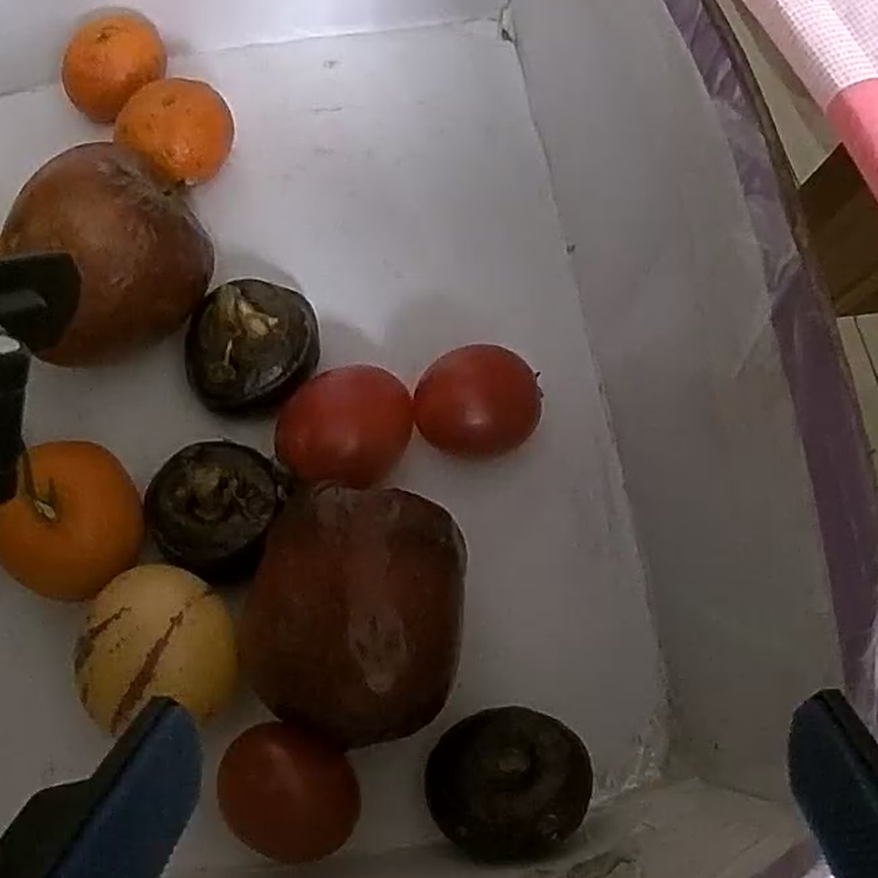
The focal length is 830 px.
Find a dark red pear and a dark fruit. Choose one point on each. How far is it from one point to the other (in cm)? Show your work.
Dark red pear: pixel (356, 609), depth: about 18.1 cm
Dark fruit: pixel (507, 783), depth: about 19.0 cm
Difference in the image plane: about 5.6 cm
Depth difference = 19.0 - 18.1 = 0.9 cm
Straight-line distance = sqrt(difference in the image plane^2 + depth difference^2) = sqrt(5.6^2 + 0.9^2) = 5.7 cm
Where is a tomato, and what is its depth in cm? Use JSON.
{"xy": [287, 790], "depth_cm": 18.3}
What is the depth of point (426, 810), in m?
0.207
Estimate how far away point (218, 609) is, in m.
0.192
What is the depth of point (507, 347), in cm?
24.9
